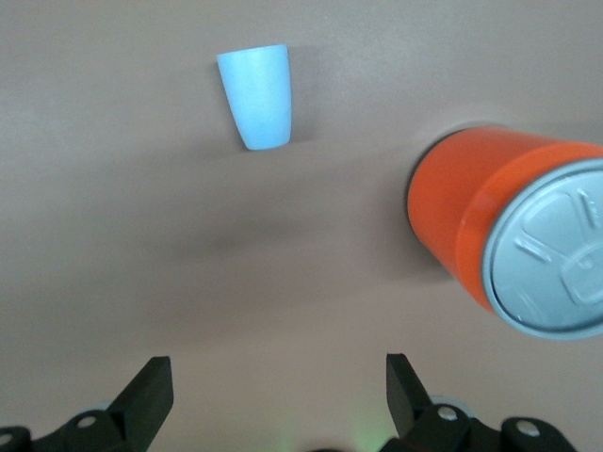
[INFO] the cup at <256, 79> physical width: 6.7 centimetres.
[INFO] the cup at <256, 79> length estimate: 10.4 centimetres.
[INFO] the orange can at <505, 201> z-depth: 29.5 centimetres.
[INFO] 3D distance between the orange can at <505, 201> and the cup at <256, 79>: 25.8 centimetres.
[INFO] distance from camera to the cup at <256, 79>: 36.7 centimetres.
